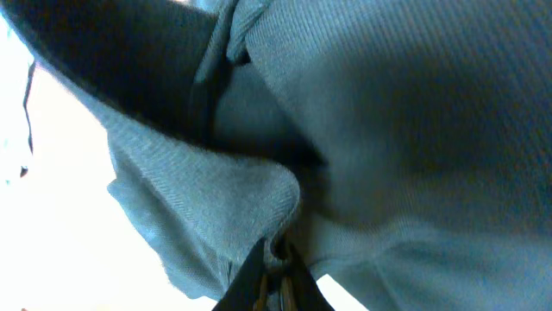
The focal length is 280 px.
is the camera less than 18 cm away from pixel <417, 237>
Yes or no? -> Yes.
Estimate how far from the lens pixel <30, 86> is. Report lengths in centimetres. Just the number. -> 29.9
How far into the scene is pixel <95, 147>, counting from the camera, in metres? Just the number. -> 0.259
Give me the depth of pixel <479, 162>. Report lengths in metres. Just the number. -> 0.113
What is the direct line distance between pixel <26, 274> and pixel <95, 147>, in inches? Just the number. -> 8.8
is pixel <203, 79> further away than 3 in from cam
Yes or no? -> Yes.
